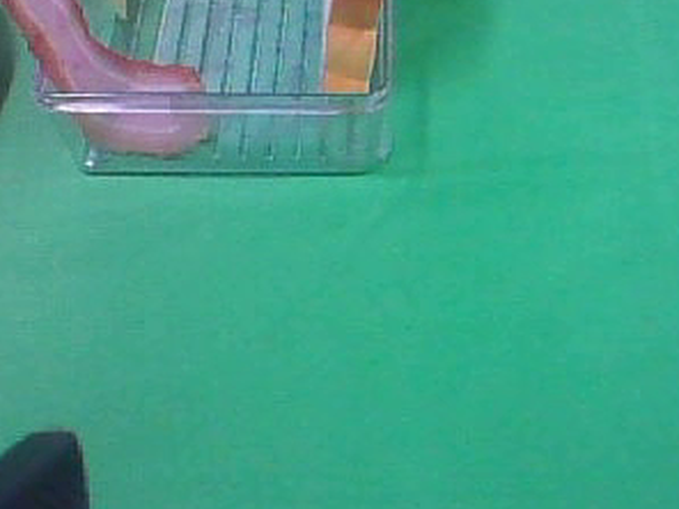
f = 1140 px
1. What depth does the camera see the spot at (331, 429) at? Use a full sentence.
The camera depth at the spot at (331, 429) is 39.2 centimeters.
2. The spot at (285, 429) — depth? Use a full sentence.
From the lens, the spot at (285, 429) is about 39.3 centimeters away.
3. What distance is the spot at (301, 166) from the camera at? Use a full sentence.
Judging by eye, the spot at (301, 166) is 46.1 centimeters from the camera.
4. From the camera, how far is the spot at (141, 487)? Use a full sentence.
In camera coordinates, the spot at (141, 487) has a depth of 38.4 centimeters.
5. Estimate the distance between the camera and the spot at (310, 386). Use a full sentence.
From where the picture was taken, the spot at (310, 386) is about 40.2 centimeters away.
6. Between the spot at (517, 484) and the spot at (379, 189), which is nearer the lens? Use a full sentence.
In the comparison between the spot at (379, 189) and the spot at (517, 484), the closer to the camera is the spot at (517, 484).
7. what's the real distance the spot at (379, 189) to the spot at (310, 386)
Use a full sentence.
In the real scene, the spot at (379, 189) and the spot at (310, 386) are separated by 9.2 centimeters, point to point.
